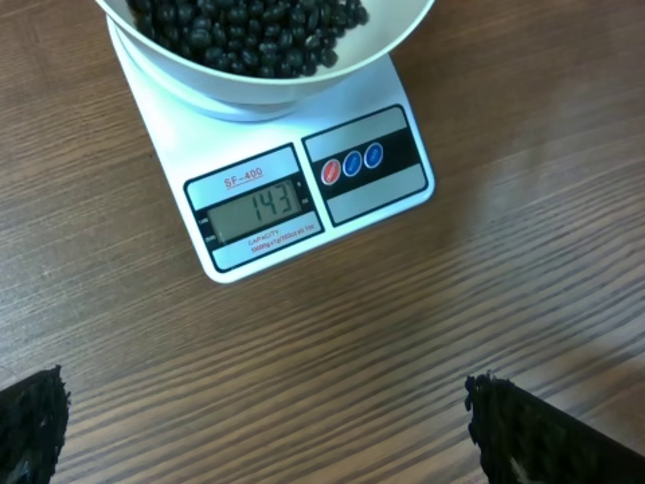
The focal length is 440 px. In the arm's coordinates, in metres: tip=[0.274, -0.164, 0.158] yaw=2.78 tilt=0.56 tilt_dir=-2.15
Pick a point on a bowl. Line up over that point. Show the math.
Bowl: at (246, 92)
Going straight down, the gripper lands at: (240, 325)
Offset right in the image ~ -0.003 m
Offset up in the image ~ 0.105 m
Image right, in the arm's axes = (cos(yaw), sin(yaw)) = (cos(2.78), sin(2.78)) = (-0.935, 0.354)
Image up, in the arm's axes = (-sin(yaw), cos(yaw)) = (-0.354, -0.935)
Move = offset right * image right + offset up * image up = -0.003 * (-0.935, 0.354) + 0.105 * (-0.354, -0.935) = (-0.034, -0.099) m
Goal = tip + move = (0.274, -0.164) + (-0.034, -0.099) = (0.240, -0.263) m
Length of the move = sqrt((-0.034)**2 + (-0.099)**2) = 0.105 m
Lined up before the move (within 0.02 m)? 0.105 >= 0.02, so no
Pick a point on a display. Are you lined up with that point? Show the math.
Display: at (265, 206)
Going straight down, the gripper lands at: (240, 325)
Offset right in the image ~ 0.012 m
Offset up in the image ~ 0.069 m
Image right, in the arm's axes = (cos(yaw), sin(yaw)) = (cos(2.78), sin(2.78)) = (-0.935, 0.354)
Image up, in the arm's axes = (-sin(yaw), cos(yaw)) = (-0.354, -0.935)
Move = offset right * image right + offset up * image up = 0.012 * (-0.935, 0.354) + 0.069 * (-0.354, -0.935) = (-0.036, -0.060) m
Goal = tip + move = (0.274, -0.164) + (-0.036, -0.060) = (0.238, -0.224) m
Length of the move = sqrt((-0.036)**2 + (-0.060)**2) = 0.070 m
Lined up (within 0.02 m)? 0.070 >= 0.02, so no
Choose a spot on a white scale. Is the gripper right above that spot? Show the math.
White scale: at (288, 180)
Going straight down, the gripper lands at: (240, 325)
Offset right in the image ~ 0.026 m
Offset up in the image ~ 0.085 m
Image right, in the arm's axes = (cos(yaw), sin(yaw)) = (cos(2.78), sin(2.78)) = (-0.935, 0.354)
Image up, in the arm's axes = (-sin(yaw), cos(yaw)) = (-0.354, -0.935)
Move = offset right * image right + offset up * image up = 0.026 * (-0.935, 0.354) + 0.085 * (-0.354, -0.935) = (-0.054, -0.070) m
Goal = tip + move = (0.274, -0.164) + (-0.054, -0.070) = (0.220, -0.234) m
Length of the move = sqrt((-0.054)**2 + (-0.070)**2) = 0.088 m
Lined up (within 0.02 m)? 0.088 >= 0.02, so no
